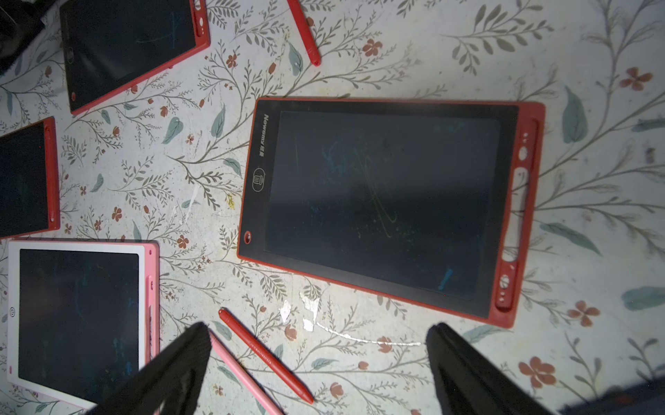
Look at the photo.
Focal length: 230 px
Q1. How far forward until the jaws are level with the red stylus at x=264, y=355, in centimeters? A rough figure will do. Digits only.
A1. 7

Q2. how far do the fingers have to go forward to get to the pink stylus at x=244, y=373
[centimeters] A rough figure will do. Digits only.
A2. 7

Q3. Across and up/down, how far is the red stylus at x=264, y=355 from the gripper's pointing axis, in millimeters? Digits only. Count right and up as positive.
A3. -54, -122

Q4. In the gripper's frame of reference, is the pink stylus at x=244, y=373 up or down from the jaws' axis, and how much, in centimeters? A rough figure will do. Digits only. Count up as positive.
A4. -14

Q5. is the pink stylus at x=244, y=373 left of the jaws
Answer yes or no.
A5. Yes

